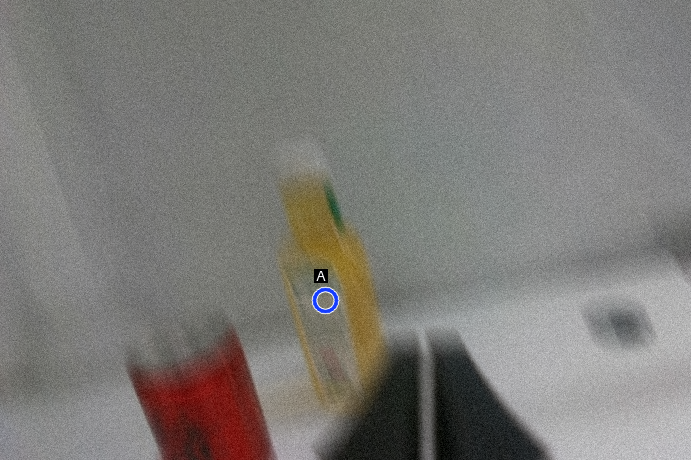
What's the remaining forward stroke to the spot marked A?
Along the tool axis, the spot marked A sits beyond the tool tip by 0.295 m.
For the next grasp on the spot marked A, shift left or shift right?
The spot marked A is positioned to the gripper's left.
